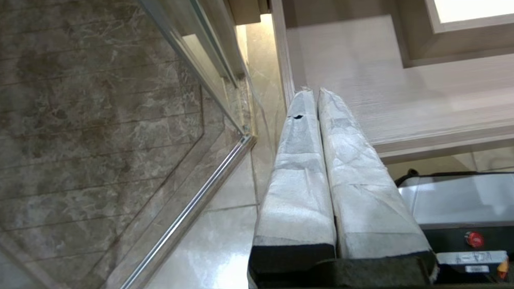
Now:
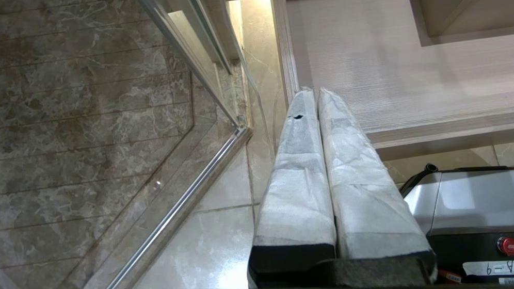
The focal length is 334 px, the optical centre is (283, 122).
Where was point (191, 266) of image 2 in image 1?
[202, 258]
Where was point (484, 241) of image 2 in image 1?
[454, 235]
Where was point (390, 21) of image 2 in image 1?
[376, 46]
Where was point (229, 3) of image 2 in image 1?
[236, 27]
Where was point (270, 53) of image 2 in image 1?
[272, 68]
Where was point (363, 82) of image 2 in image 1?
[352, 99]
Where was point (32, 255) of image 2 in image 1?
[61, 249]
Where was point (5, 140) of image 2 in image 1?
[35, 146]
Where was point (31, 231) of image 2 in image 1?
[60, 228]
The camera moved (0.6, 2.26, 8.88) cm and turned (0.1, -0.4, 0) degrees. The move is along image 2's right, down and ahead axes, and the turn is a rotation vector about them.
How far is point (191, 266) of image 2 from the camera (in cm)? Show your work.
In image 1: (202, 258)
Lens distortion: small
Without the rotation = (202, 258) rotated by (-0.1, 0.4, 0) degrees = (204, 258)
Disparity in x = 204 - 191 = 13 px
Pixels from centre = 204 - 283 = -79 px
Depth = (focal length * move right - pixels from centre * move ahead) / disparity = (334 * 0.6 - (-79) * 8.88) / 13 = (200.4 - (-701.52)) / 13 = 901.92 / 13 = 69.4 cm
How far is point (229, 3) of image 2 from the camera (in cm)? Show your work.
In image 1: (236, 27)
Lens distortion: small
Without the rotation = (236, 27) rotated by (-0.1, 0.4, 0) degrees = (238, 28)
Disparity in y = 28 - 3 = 25 px
Pixels from centre = 28 - 122 = -94 px
Depth = (focal length * move down - pixels from centre * move ahead) / disparity = (334 * 2.26 - (-94) * 8.88) / 25 = (754.84 - (-834.72)) / 25 = 1589.56 / 25 = 63.6 cm
